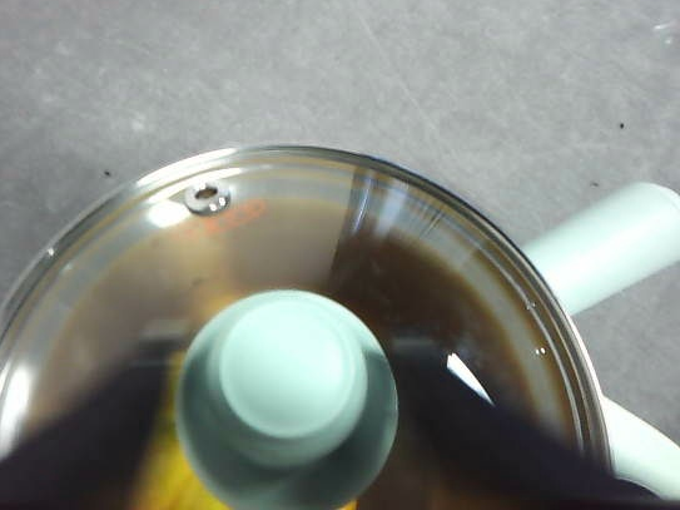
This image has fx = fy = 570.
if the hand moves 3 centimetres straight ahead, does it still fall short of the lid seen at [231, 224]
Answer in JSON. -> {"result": true}
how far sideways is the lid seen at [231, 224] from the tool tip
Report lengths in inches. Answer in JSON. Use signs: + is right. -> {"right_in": -0.7}
